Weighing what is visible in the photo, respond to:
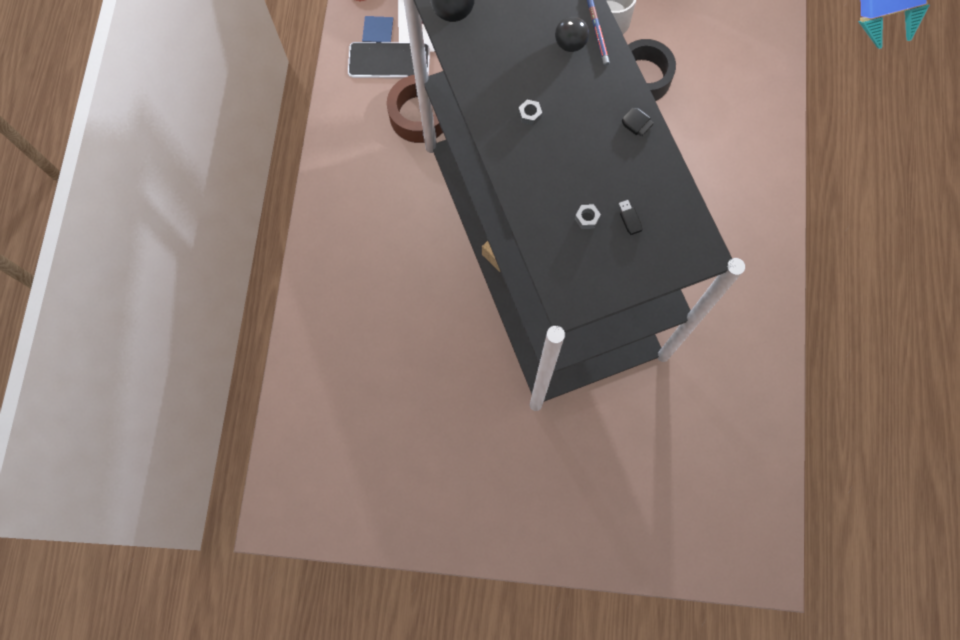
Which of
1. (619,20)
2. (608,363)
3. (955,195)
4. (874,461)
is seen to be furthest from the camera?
(955,195)

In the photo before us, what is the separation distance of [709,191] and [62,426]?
1.135m

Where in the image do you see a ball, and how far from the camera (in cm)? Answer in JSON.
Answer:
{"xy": [572, 34], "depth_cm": 110.3}

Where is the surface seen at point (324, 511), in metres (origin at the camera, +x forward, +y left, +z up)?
(1.443, 0.252, -0.310)

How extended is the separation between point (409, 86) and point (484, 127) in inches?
21.11

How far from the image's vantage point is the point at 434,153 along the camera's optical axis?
62.98 inches

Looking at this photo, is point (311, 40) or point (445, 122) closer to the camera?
point (445, 122)

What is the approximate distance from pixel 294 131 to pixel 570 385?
120.2 cm

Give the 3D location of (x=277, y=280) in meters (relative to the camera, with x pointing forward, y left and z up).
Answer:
(2.201, 0.501, 0.098)

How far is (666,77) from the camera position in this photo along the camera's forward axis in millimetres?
1596

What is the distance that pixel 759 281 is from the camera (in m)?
1.541

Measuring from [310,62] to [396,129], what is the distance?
2.909 ft

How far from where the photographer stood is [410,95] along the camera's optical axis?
163.0 centimetres

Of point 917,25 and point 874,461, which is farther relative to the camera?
point 874,461

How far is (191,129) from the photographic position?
1735 mm

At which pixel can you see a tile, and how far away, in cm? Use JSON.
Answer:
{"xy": [377, 29], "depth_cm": 167.8}

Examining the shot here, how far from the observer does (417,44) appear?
4.198 feet

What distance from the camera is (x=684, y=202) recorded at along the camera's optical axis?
3.553 feet

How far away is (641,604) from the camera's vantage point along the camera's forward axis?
1987mm
